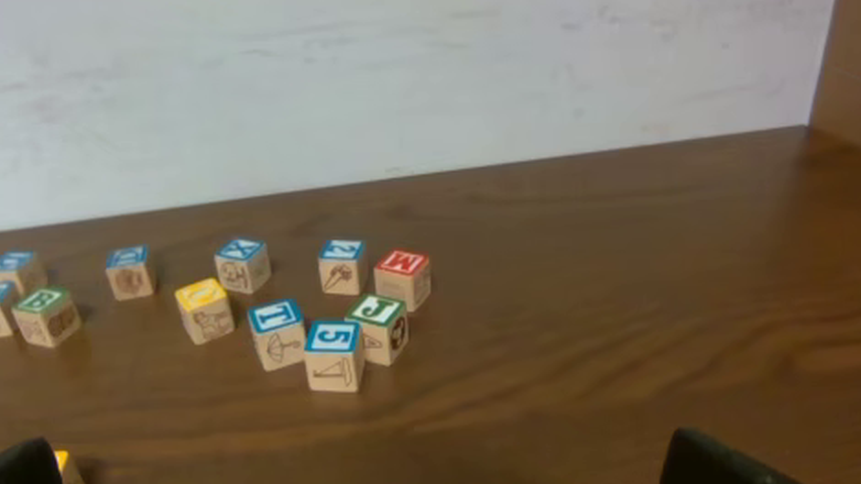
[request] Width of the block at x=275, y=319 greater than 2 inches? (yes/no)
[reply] no
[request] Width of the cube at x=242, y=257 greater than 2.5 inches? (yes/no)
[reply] no
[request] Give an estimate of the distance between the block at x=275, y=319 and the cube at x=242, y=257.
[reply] My estimate is 0.091 metres.
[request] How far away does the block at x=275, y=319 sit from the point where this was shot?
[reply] 0.371 metres from the camera.
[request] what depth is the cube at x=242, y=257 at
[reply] I'd estimate 0.445 metres.
